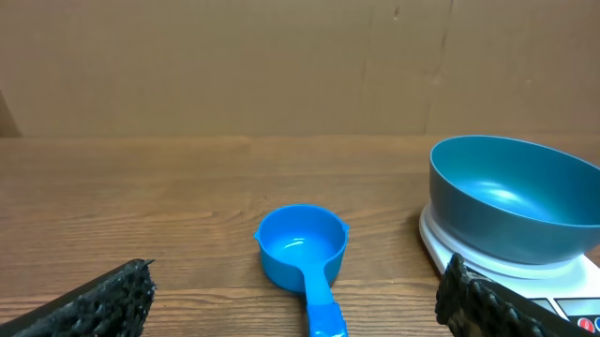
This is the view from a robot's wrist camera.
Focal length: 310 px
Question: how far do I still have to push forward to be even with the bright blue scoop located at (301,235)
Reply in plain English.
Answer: Along where the gripper points, the separation between its tips and the bright blue scoop located at (301,235) is 20.2 centimeters.

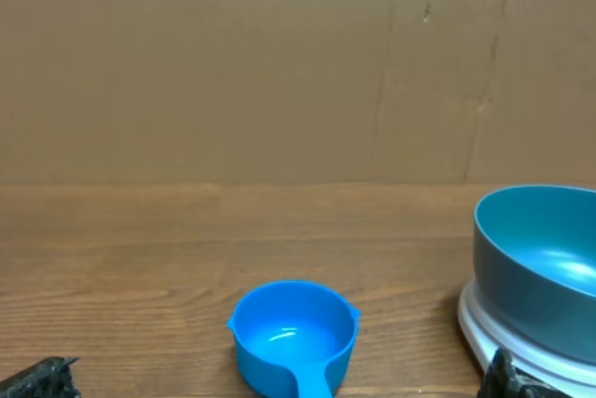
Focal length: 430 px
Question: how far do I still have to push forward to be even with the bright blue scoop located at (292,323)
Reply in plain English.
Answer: Along where the gripper points, the separation between its tips and the bright blue scoop located at (292,323) is 20.2 centimeters.

